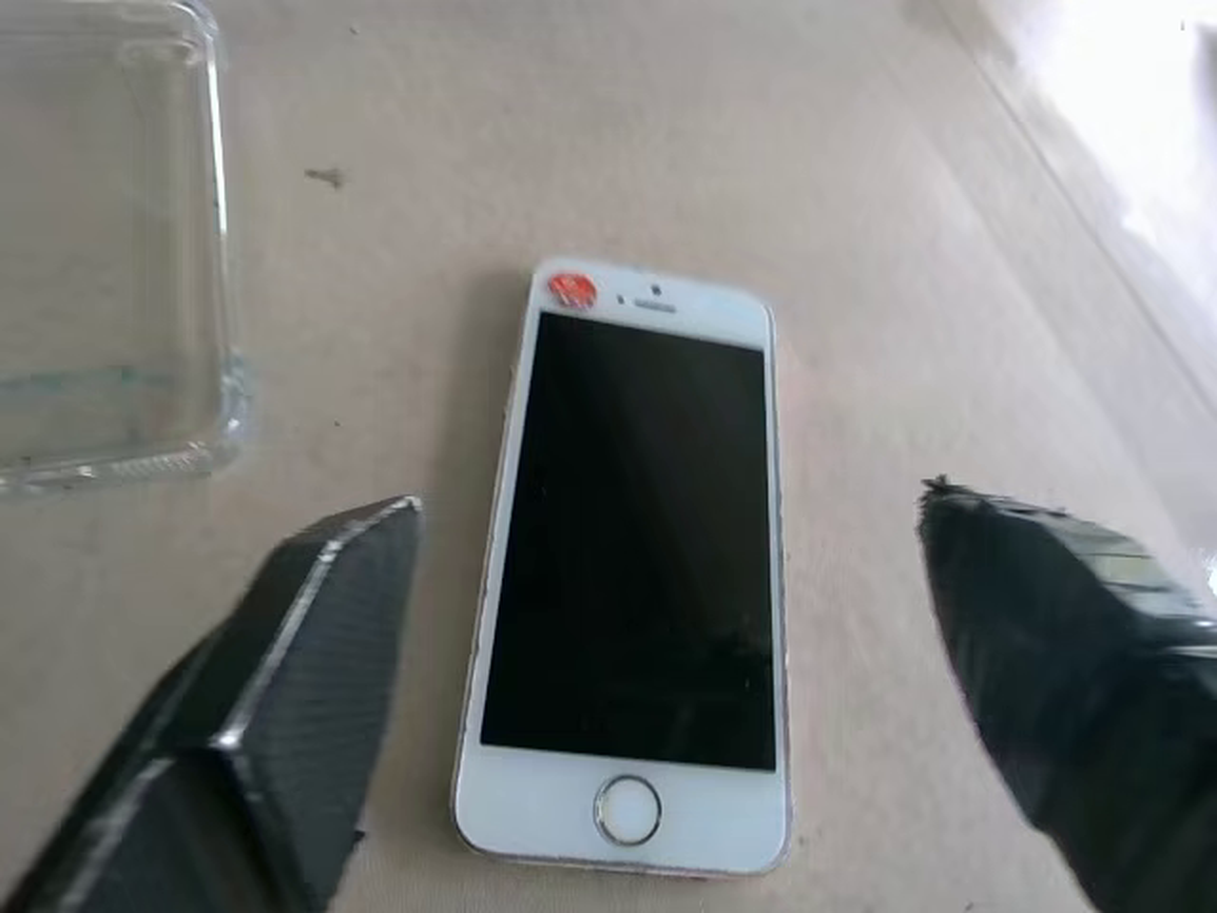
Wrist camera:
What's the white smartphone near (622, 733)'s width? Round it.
Maybe 5 cm.
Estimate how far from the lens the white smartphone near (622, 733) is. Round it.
12 cm.
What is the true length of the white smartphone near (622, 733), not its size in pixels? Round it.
I'd put the white smartphone near (622, 733) at 12 cm.
